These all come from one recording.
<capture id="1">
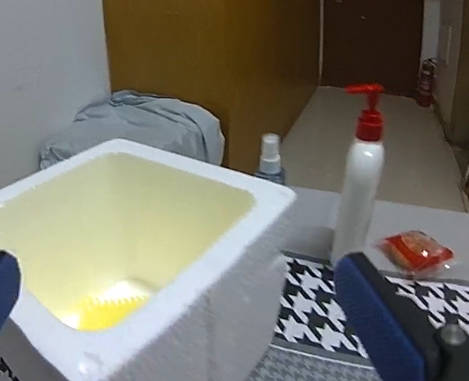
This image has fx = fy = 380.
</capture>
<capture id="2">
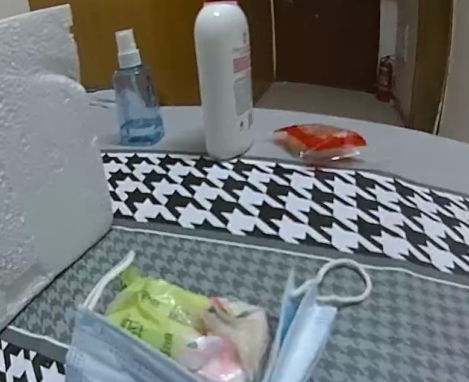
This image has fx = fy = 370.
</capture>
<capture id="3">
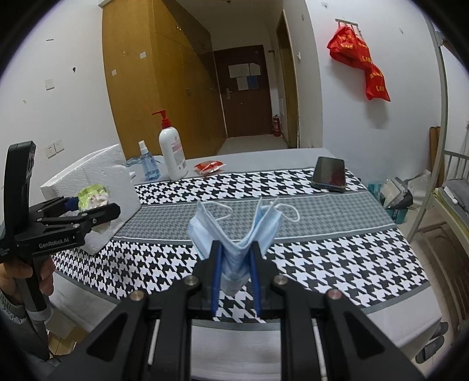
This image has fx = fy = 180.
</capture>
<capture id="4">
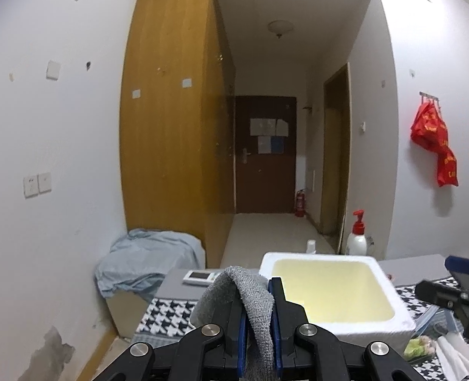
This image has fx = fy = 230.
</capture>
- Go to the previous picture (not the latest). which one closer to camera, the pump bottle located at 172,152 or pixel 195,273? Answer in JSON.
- {"value": "pixel 195,273"}
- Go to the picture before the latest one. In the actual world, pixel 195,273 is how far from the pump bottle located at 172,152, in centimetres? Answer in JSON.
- {"value_cm": 42}
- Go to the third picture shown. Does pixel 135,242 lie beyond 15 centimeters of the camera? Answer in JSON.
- {"value": true}
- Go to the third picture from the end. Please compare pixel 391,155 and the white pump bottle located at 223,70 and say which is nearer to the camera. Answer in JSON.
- {"value": "white pump bottle located at 223,70"}
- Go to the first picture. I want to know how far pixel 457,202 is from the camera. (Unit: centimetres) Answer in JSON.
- {"value_cm": 188}
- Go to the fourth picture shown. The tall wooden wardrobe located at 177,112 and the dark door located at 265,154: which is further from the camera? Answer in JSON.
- {"value": "dark door"}
